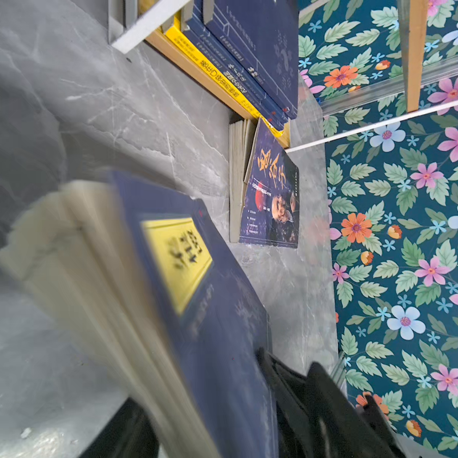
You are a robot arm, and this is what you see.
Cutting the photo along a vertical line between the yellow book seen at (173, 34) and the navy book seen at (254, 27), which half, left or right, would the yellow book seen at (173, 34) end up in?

left

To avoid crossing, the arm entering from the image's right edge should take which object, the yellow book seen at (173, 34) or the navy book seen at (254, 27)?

the navy book

